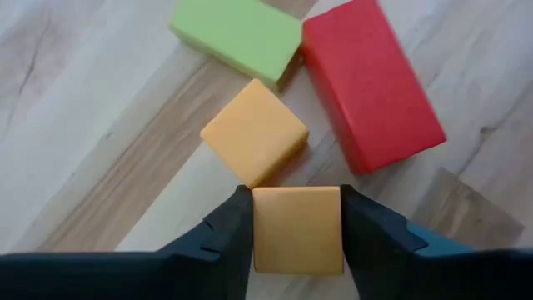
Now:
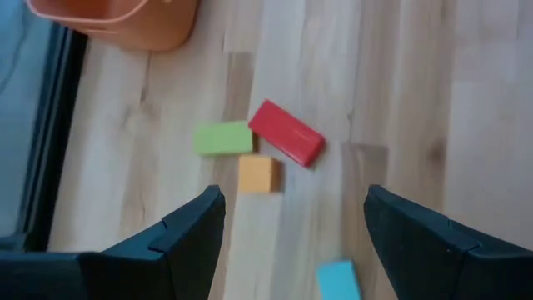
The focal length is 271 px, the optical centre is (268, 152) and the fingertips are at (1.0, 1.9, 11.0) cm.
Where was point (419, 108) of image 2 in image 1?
out of view
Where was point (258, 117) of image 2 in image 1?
[330, 18]
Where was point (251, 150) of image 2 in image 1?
[276, 81]
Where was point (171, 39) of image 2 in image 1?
out of view
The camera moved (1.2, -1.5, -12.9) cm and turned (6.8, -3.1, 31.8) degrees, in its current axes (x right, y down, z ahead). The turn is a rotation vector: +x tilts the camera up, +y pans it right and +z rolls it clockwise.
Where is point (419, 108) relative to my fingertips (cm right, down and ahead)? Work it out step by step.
In image 1: out of view, so can't triangulate
Estimated depth ≈ 22.8 cm
Right of the camera = (x - centre x) · depth / focal length = (419 - 268) · 22.8 / 271 = 12.7 cm
Down from the camera = (y - centre y) · depth / focal length = (108 - 152) · 22.8 / 271 = -3.7 cm
Offset = (right, down, depth) - fingertips = (12.7, -3.7, 22.8) - (1.0, 1.9, 11.0) = (11.7, -5.6, 11.8) cm
Between the fingers? no
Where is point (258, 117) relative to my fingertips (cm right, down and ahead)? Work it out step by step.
In image 1: (330, 18)
Lens distortion: small
Without the rotation = (330, 18) rotated by (-6.8, 3.1, -31.8) degrees = (273, 38)
Shift in y = 38 - 117 = -79 px
Pixels from centre = 38 - 152 = -114 px
Depth = (focal length · move down - pixels from centre · move ahead) / shift = (271 · (-1.5) - (-114) · (-12.9)) / (-79) = (-406.5 - 1470.6) / (-79) = -1877.1 / (-79) = 23.8 cm
Right of the camera = (x - centre x) · depth / focal length = (258 - 268) · 23.8 / 271 = -0.9 cm
Down from the camera = (y - centre y) · depth / focal length = (117 - 152) · 23.8 / 271 = -3.1 cm
Offset = (right, down, depth) - fingertips = (-0.9, -3.1, 23.8) - (1.0, 1.9, 11.0) = (-1.9, -5.0, 12.8) cm
Between the fingers? no
